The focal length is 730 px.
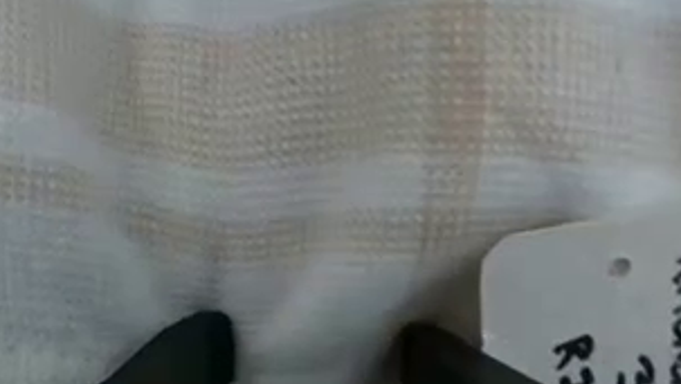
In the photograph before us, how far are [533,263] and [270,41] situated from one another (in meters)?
0.05

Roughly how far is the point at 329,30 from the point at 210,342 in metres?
0.05

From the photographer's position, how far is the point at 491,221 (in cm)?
10.5

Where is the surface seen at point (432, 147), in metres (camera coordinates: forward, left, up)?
(0.105, -0.012, 0.006)

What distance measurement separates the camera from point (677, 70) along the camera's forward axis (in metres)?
0.12

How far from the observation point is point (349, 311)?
103 millimetres

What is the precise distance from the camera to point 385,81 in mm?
107

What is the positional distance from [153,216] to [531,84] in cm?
5.7

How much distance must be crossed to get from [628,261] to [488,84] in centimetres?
3.2

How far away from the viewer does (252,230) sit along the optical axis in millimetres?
106

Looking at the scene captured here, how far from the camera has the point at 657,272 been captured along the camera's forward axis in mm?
109

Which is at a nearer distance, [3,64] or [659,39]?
[3,64]

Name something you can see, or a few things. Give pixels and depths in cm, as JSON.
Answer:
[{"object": "white tag", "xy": [637, 342], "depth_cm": 10.7}]

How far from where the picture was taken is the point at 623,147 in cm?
11.1

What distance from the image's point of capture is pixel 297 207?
0.11 meters

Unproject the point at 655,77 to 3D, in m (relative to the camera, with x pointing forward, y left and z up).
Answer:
(0.116, -0.045, 0.017)
